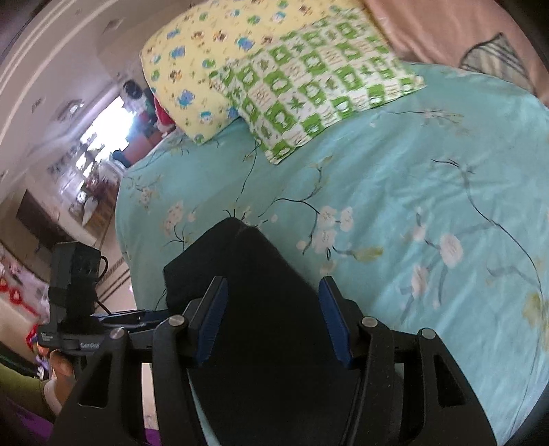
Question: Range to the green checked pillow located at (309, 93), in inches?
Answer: 11.3

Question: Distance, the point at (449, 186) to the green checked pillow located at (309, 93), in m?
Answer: 0.249

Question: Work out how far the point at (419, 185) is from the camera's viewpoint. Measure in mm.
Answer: 183

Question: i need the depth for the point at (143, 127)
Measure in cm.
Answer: 200.3

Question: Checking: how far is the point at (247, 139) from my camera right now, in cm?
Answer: 40.2

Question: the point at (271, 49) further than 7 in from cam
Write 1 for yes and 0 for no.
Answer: 1

